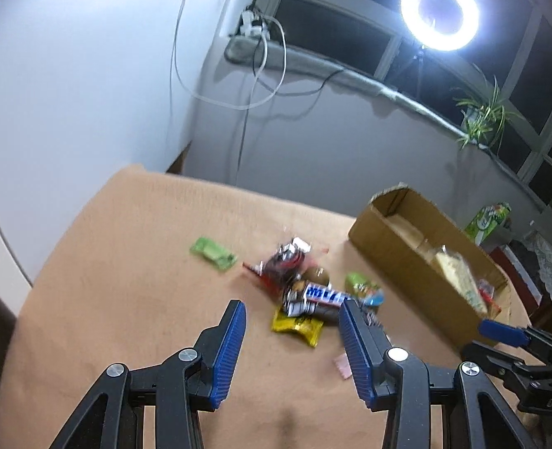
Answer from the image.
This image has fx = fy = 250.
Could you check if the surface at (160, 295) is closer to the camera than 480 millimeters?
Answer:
Yep.
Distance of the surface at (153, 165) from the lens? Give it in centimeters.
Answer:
Approx. 46.0 centimeters.
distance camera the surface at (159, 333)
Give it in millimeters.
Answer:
Approx. 175 millimeters.
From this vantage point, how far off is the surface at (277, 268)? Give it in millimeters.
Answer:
Approx. 227 millimeters.
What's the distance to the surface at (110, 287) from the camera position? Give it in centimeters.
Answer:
Approx. 18.8 centimeters.
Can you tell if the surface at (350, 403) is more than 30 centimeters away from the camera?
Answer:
Nope.
